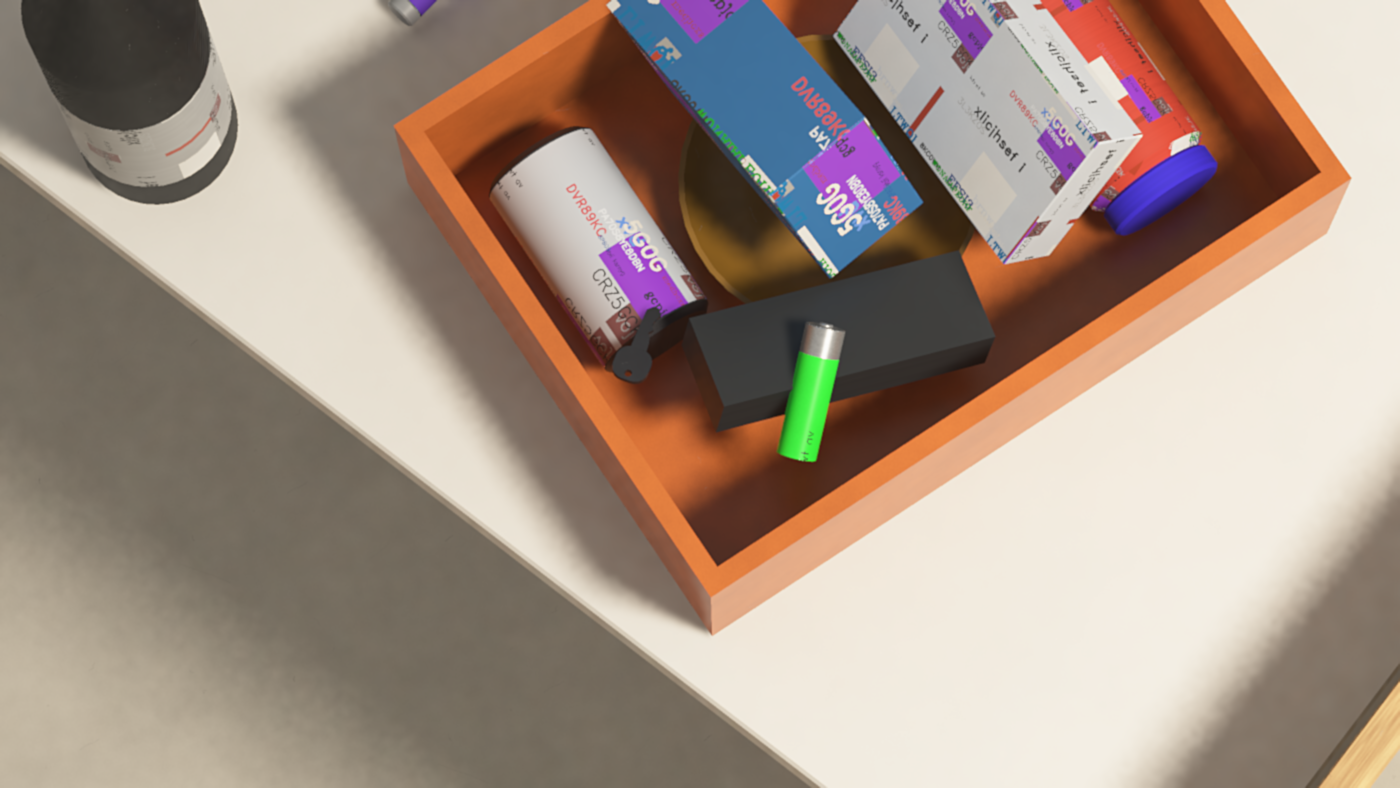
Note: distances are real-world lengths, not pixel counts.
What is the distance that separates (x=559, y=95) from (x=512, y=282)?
157 millimetres

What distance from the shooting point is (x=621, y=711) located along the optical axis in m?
3.534

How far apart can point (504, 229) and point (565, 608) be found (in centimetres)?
71.2

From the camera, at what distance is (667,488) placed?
112.05 inches

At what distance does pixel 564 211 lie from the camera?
9.224 ft

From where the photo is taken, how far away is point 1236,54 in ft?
9.107

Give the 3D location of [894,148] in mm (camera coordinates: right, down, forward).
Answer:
(106, -133, 2881)

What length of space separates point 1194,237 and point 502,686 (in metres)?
0.825

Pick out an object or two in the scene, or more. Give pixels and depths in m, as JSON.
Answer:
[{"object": "can", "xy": [595, 244], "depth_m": 2.807}, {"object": "battery", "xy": [810, 391], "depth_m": 2.751}]

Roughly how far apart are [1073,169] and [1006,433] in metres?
0.163

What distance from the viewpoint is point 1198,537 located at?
9.322ft

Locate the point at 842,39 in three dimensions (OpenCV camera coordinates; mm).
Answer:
(76, -190, 2839)

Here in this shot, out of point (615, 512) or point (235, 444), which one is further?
point (235, 444)

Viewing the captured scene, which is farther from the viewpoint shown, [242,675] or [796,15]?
[242,675]

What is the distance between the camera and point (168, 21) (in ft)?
8.683

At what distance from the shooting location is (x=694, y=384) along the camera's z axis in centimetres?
285.8

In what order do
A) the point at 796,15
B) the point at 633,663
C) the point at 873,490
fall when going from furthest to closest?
the point at 633,663
the point at 796,15
the point at 873,490

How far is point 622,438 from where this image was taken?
2.733 metres
